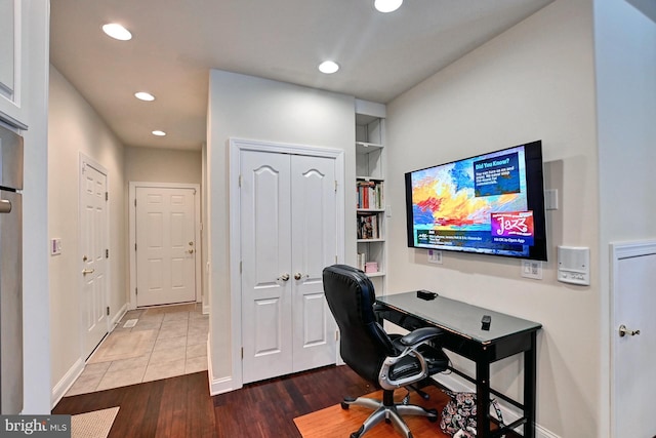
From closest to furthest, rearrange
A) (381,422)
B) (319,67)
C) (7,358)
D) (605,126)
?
(7,358)
(605,126)
(381,422)
(319,67)

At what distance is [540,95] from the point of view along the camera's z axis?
1842mm

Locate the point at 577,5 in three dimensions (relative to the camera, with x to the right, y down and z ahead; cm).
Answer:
(138, -118, 166)

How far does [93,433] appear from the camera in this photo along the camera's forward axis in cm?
198

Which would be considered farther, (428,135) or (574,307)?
(428,135)

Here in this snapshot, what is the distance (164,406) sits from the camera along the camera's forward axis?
2.27 metres

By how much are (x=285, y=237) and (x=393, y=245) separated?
45.7 inches

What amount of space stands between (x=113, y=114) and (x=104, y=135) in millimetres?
402

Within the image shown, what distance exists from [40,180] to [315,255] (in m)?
2.10

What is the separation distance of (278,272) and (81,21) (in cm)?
220

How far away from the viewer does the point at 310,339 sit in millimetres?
2812

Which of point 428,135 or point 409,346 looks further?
point 428,135

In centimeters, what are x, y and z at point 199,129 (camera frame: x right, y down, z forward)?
(-179, -124, 416)

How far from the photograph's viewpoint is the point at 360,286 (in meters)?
1.65

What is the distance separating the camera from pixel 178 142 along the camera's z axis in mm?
4738

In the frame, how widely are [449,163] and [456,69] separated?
79 centimetres

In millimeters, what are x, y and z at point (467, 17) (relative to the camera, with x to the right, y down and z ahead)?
(890, -1279, 1904)

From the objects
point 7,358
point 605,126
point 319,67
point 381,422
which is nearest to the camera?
point 7,358

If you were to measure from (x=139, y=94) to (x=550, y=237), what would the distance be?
368 centimetres

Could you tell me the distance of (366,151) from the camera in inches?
139

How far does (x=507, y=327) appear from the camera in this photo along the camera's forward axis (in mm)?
1791

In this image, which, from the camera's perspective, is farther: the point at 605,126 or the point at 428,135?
the point at 428,135

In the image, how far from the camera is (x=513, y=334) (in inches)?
67.4
